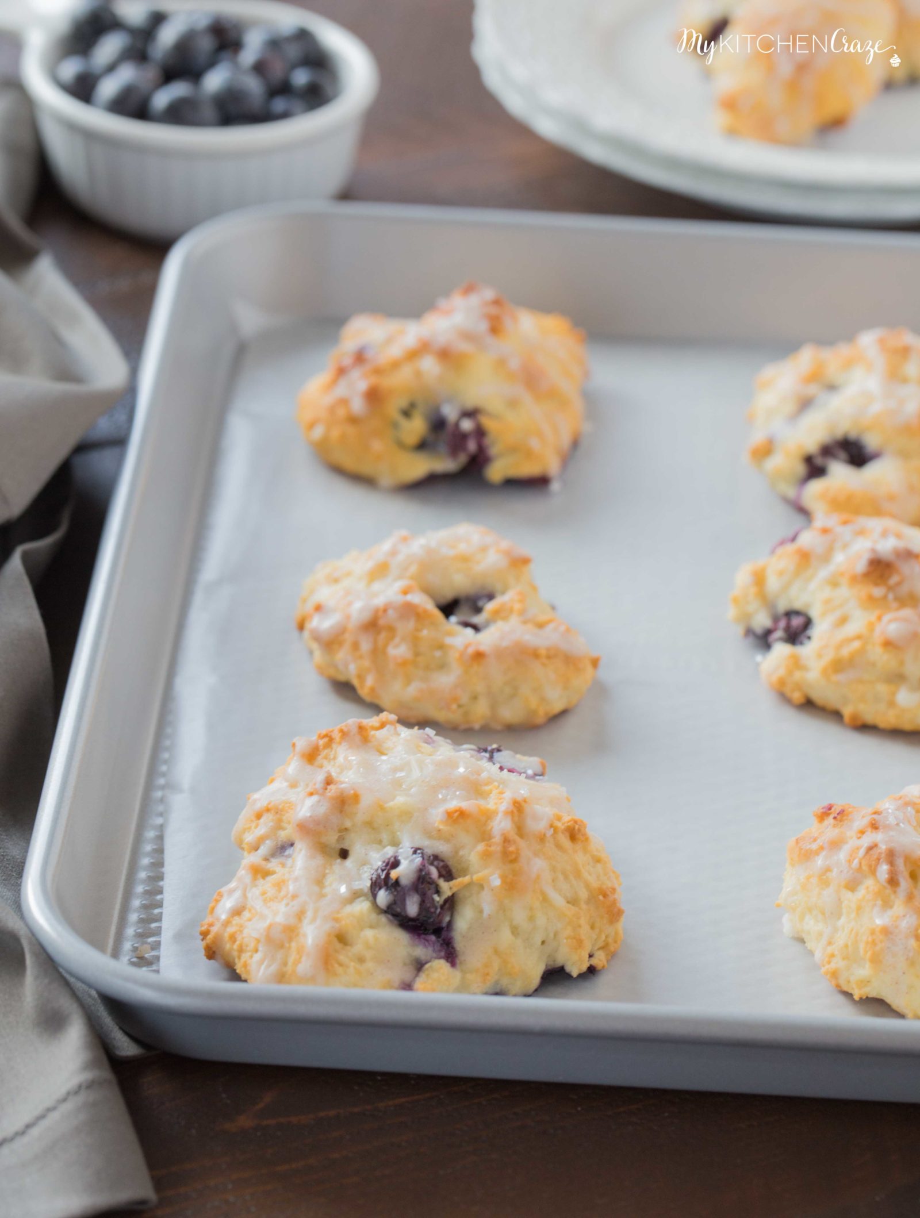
From the lens, the baked scone on plate @ <413, 868> is about 0.408 meters away.
